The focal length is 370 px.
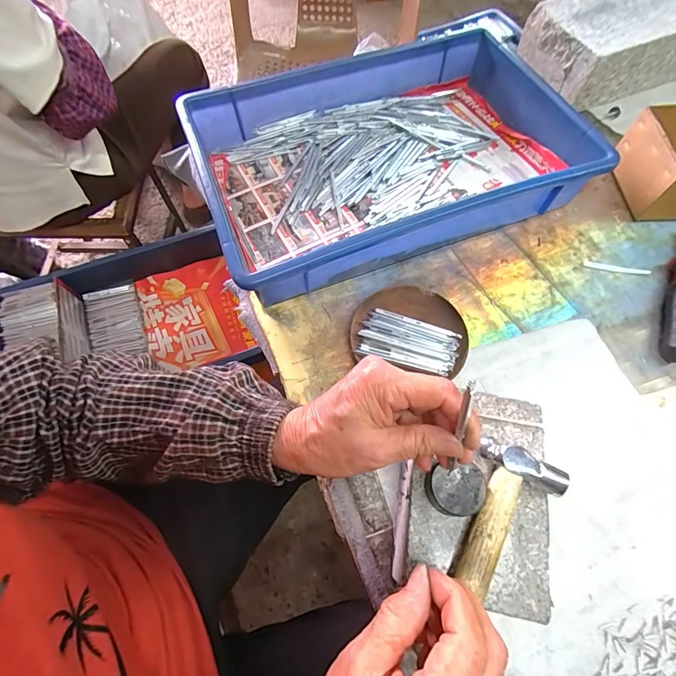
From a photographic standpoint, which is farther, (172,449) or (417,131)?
(417,131)

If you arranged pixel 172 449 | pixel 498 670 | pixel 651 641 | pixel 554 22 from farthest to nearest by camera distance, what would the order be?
pixel 554 22 → pixel 651 641 → pixel 172 449 → pixel 498 670

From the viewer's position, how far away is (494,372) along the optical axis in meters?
0.373

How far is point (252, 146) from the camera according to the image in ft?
1.649

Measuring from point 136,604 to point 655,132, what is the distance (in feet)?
2.221

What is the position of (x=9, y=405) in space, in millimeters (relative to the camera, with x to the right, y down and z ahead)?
(-213, 44, 242)

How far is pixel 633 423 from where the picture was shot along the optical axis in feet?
1.150

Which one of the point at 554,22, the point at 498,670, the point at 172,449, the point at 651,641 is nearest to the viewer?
the point at 498,670

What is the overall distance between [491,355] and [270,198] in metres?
0.322

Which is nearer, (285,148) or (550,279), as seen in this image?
(550,279)

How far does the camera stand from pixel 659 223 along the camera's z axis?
0.450 metres

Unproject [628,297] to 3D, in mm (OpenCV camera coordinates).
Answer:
(318, -44, 409)

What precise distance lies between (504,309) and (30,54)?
2.163ft

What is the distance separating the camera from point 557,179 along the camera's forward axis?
0.387 meters

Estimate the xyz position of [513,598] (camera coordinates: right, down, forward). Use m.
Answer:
(0.115, 0.171, 0.245)

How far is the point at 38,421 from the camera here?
0.252 m

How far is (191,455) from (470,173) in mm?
465

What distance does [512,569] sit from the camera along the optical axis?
252mm

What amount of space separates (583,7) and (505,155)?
221 millimetres

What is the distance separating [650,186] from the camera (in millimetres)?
419

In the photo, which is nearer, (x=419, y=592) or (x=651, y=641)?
(x=419, y=592)

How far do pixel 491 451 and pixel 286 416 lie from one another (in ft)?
0.499

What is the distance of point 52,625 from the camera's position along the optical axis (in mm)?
196
